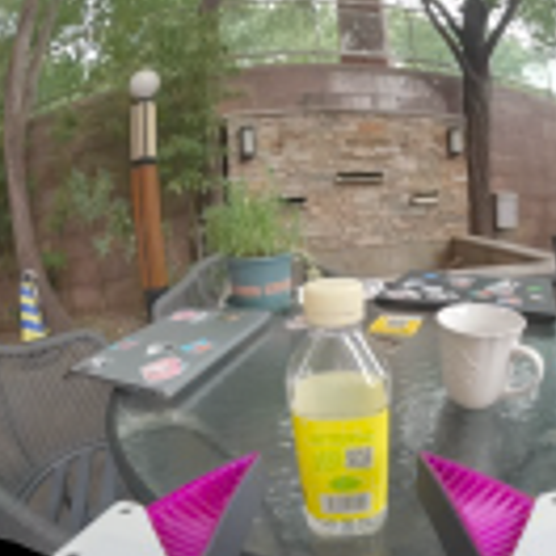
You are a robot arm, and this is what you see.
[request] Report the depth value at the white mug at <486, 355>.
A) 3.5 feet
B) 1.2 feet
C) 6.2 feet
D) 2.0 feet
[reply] B
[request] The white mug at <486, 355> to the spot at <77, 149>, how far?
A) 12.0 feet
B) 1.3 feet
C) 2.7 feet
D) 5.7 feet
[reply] A
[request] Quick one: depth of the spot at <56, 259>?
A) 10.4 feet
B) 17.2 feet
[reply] A
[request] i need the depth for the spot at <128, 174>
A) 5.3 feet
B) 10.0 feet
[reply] B
